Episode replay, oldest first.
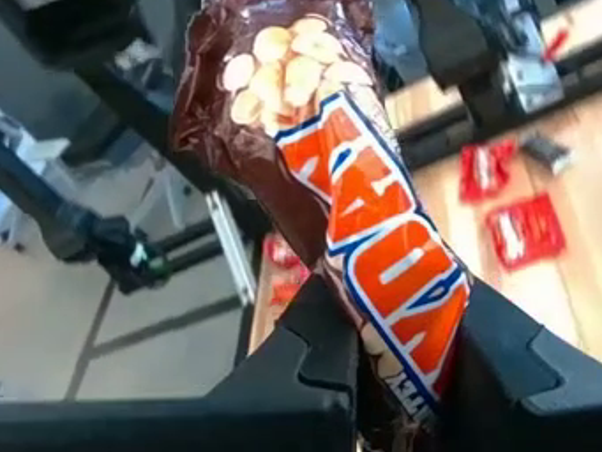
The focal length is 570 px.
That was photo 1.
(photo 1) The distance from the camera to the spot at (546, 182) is 59.0 centimetres.
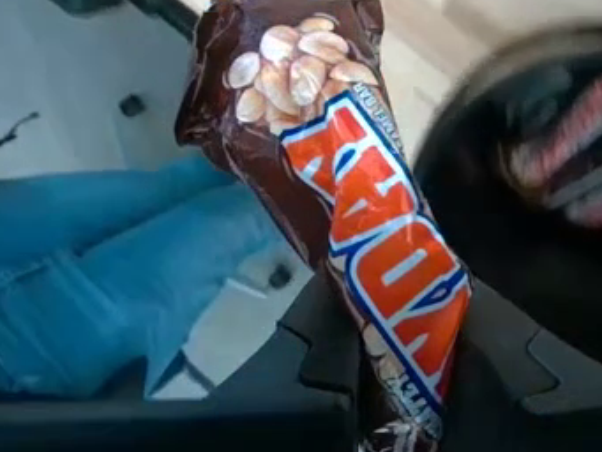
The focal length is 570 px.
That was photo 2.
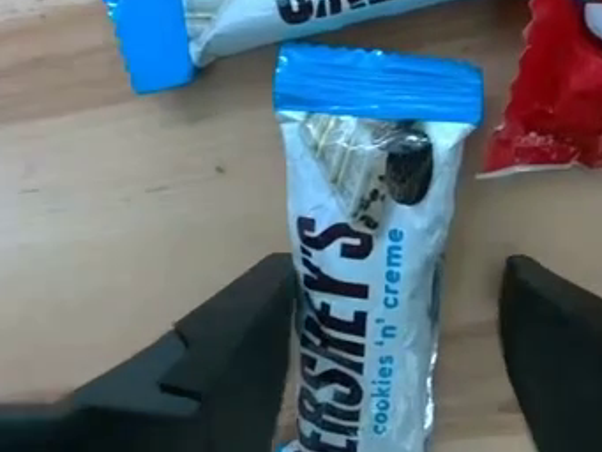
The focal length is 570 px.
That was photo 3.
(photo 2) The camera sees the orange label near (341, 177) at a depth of 8.0 centimetres.
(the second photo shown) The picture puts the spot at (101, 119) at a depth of 174.5 centimetres.
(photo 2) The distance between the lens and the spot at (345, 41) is 8.7 centimetres.
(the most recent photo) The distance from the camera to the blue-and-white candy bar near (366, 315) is 9.3 centimetres.
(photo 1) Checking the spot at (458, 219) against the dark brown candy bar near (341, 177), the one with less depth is the dark brown candy bar near (341, 177).
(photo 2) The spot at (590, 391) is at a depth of 5.9 centimetres.
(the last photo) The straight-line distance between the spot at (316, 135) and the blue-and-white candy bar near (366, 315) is 3.0 centimetres.
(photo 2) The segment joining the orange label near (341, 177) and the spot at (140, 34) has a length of 156.7 centimetres.
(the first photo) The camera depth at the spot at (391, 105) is 86.2 centimetres.
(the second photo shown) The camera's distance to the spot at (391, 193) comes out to 7.9 centimetres.
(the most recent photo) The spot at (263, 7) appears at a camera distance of 9.0 centimetres.
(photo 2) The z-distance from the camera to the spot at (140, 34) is 150.7 centimetres.
